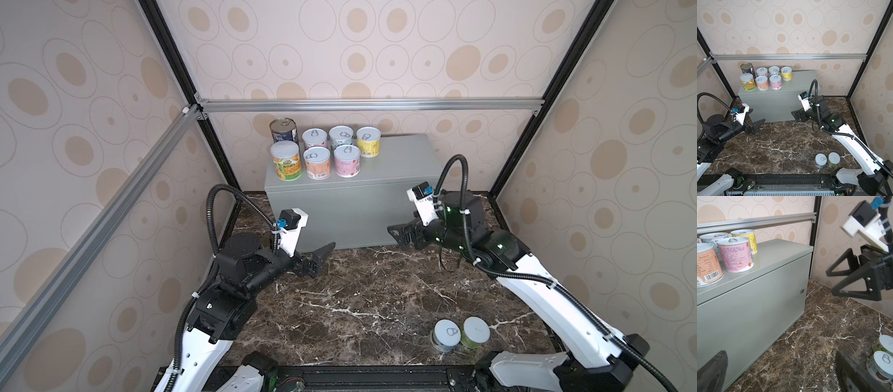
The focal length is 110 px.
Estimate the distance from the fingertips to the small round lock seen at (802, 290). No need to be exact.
43 centimeters
